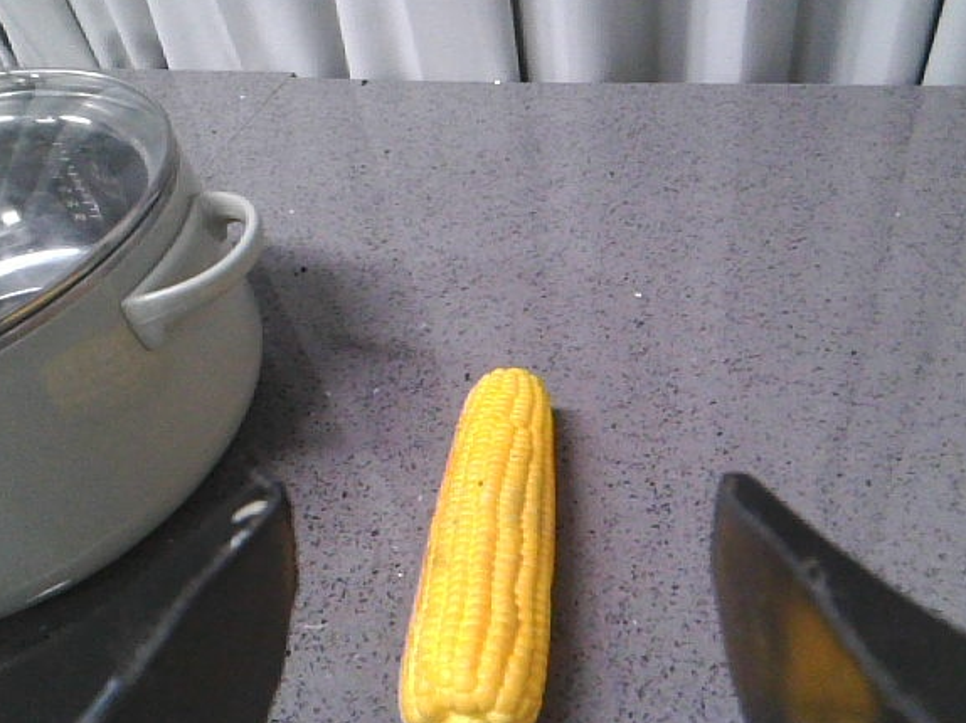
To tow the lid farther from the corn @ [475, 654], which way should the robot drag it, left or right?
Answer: left
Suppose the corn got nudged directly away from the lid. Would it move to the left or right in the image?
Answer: right
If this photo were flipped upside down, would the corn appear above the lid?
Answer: yes
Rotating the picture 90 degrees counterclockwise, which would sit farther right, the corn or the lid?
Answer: the corn
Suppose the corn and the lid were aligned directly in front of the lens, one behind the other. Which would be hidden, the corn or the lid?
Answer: the lid
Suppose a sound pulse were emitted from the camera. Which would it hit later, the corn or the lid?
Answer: the lid
